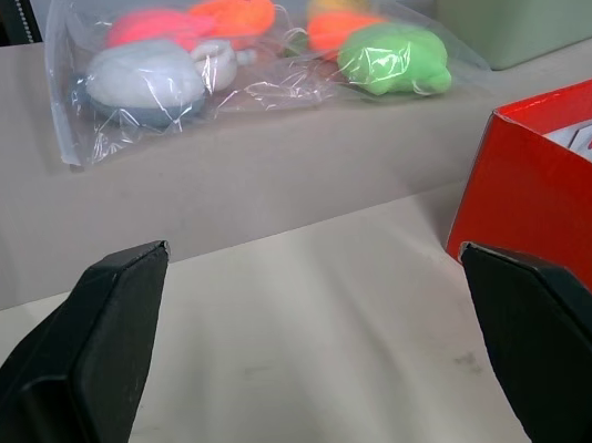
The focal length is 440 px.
Estimate the camera's range to point (x=102, y=348). Measure in cm.
=> about 6.3 cm
Estimate the camera's range to point (x=13, y=279). Measure in cm.
=> about 19.8 cm
Estimate the camera's range to point (x=249, y=141). Measure in cm.
=> about 29.4 cm
Estimate the camera's range to point (x=490, y=146). Measure in cm.
=> about 17.7 cm
Estimate the camera's range to point (x=30, y=121). Measure in cm.
=> about 30.8 cm
Estimate the camera's range to point (x=398, y=352). Measure in cm.
=> about 17.4 cm
Tell me the distance from the viewpoint to point (x=82, y=244). Measure in cm.
=> about 21.8 cm
I need the actual distance from point (x=490, y=146) to point (x=102, y=348), not the on-screen one. Measure in cm.
=> about 16.4 cm
